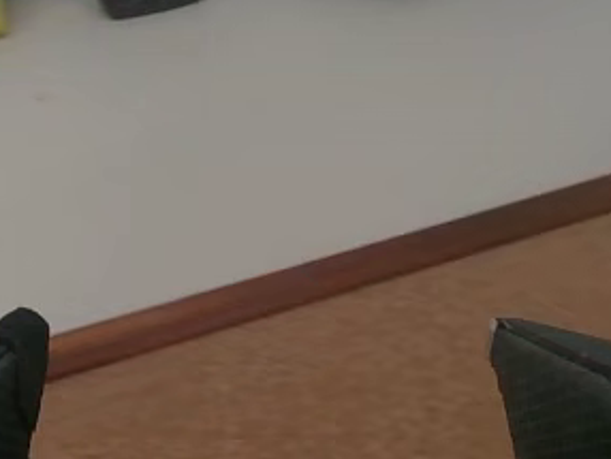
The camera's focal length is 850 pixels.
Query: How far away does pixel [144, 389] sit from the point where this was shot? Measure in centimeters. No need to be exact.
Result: 25
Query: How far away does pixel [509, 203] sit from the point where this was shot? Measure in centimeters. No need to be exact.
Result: 32
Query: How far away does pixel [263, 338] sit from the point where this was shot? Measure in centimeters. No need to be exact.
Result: 27
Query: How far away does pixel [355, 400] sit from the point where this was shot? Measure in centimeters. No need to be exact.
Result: 24
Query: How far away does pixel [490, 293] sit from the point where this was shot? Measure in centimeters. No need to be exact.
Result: 28
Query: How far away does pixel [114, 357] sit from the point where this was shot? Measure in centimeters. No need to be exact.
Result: 26
